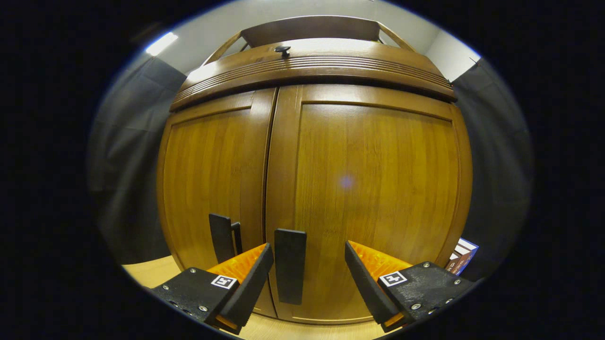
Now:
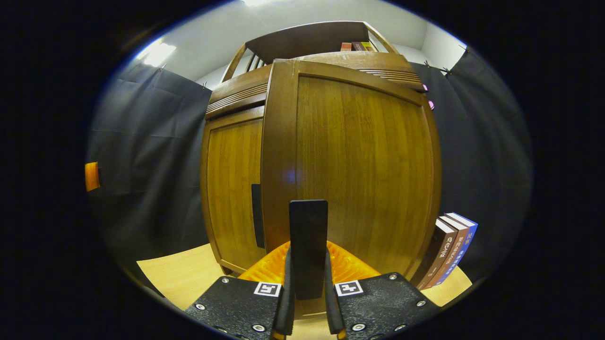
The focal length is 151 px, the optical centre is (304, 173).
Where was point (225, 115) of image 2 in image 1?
[191, 106]
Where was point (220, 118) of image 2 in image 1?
[185, 110]
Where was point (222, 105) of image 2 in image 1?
[191, 92]
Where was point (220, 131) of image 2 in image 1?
[182, 126]
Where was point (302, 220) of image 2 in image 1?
moved
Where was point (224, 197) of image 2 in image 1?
[181, 215]
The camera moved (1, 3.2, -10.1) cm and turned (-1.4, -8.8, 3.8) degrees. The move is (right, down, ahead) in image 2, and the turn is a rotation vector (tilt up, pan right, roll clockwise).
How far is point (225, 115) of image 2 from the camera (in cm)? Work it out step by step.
In image 1: (191, 106)
Lens distortion: too large to triangulate
Depth ≈ 34.9 cm
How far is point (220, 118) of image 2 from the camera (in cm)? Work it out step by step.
In image 1: (185, 110)
Lens distortion: too large to triangulate
Depth ≈ 35.2 cm
